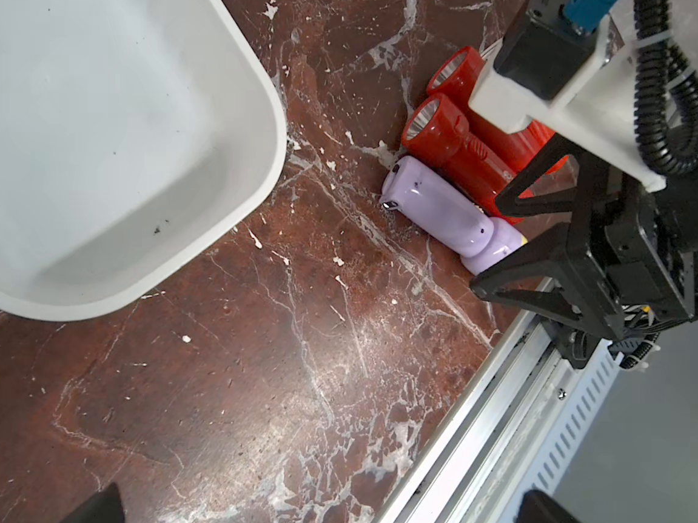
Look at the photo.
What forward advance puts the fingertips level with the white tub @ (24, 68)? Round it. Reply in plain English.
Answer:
The forward distance from the fingertips along the gripper's pointing direction to the white tub @ (24, 68) is 19 centimeters.
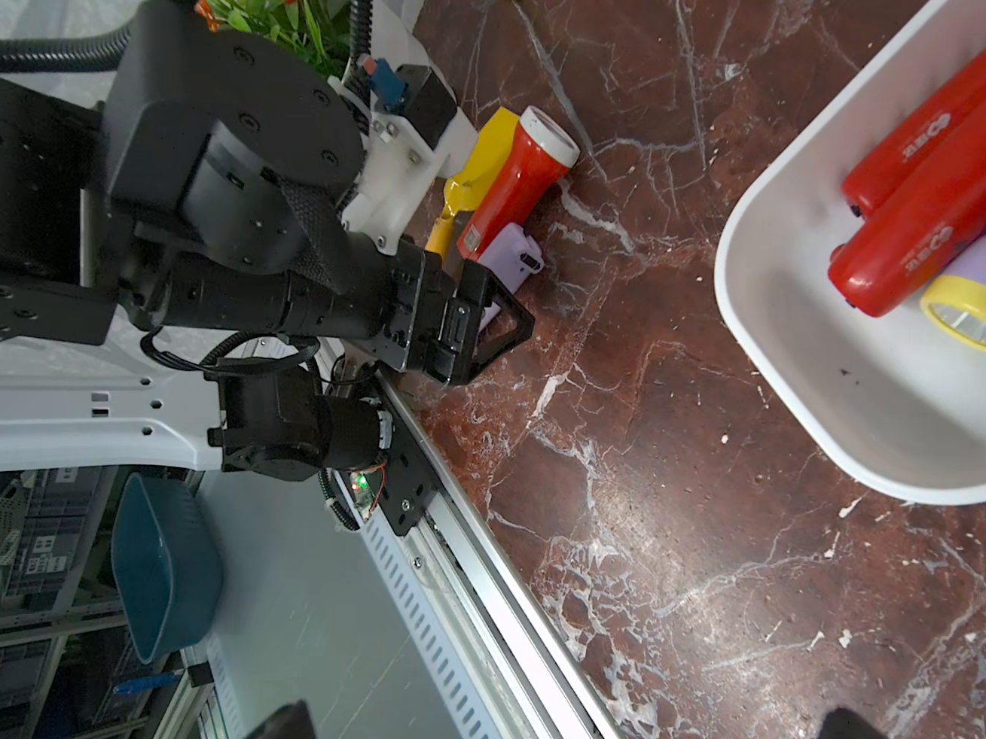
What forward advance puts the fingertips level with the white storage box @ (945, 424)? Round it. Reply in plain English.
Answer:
The forward distance from the fingertips along the gripper's pointing direction to the white storage box @ (945, 424) is 16 centimeters.
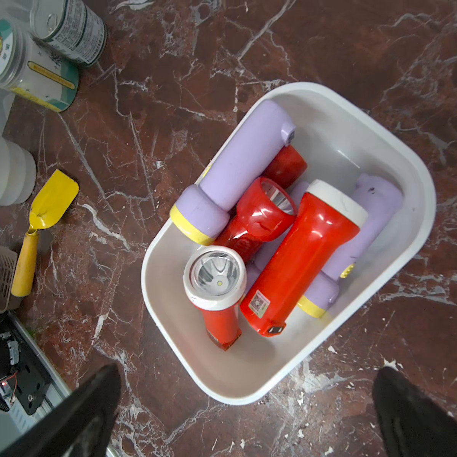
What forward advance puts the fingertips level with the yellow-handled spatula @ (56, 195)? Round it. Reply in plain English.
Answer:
The forward distance from the fingertips along the gripper's pointing direction to the yellow-handled spatula @ (56, 195) is 31 centimeters.
